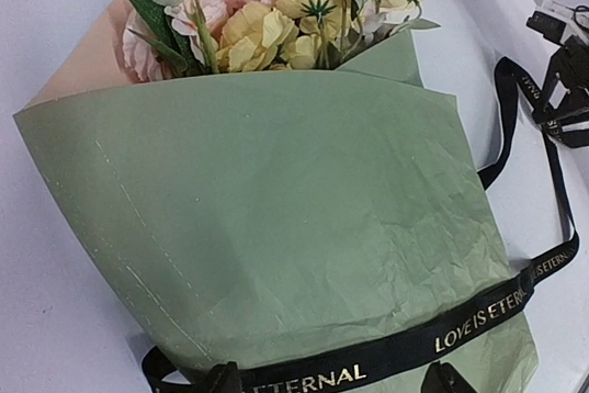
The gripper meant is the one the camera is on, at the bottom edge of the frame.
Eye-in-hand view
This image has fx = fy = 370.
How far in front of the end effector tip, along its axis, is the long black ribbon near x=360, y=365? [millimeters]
67 millimeters
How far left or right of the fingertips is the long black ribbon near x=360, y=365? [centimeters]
Right by 1.2 centimeters
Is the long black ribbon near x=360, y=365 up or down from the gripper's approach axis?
Down
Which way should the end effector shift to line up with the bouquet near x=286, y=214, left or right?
Left
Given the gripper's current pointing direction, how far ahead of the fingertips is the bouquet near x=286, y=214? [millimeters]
101 millimeters
